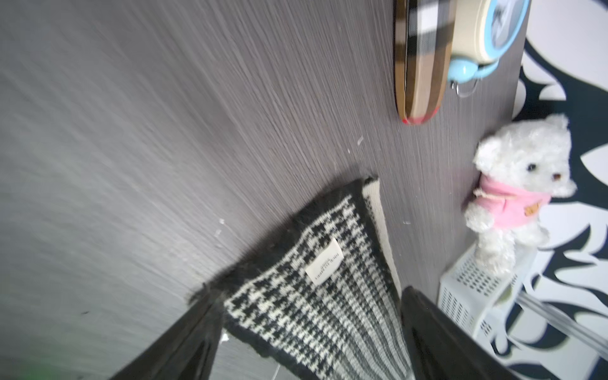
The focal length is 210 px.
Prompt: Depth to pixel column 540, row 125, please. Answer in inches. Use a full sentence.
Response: Pixel column 540, row 125 has a depth from the camera of 14.4 inches.

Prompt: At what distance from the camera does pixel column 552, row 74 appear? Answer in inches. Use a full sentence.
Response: In this image, the depth of pixel column 552, row 74 is roughly 15.0 inches.

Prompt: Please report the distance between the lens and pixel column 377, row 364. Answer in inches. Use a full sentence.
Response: Looking through the camera, pixel column 377, row 364 is about 18.9 inches away.

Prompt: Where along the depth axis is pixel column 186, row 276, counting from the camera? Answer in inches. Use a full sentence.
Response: Looking through the camera, pixel column 186, row 276 is about 7.1 inches away.

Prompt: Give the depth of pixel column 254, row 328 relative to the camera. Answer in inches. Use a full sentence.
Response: The distance between the lens and pixel column 254, row 328 is 8.9 inches.

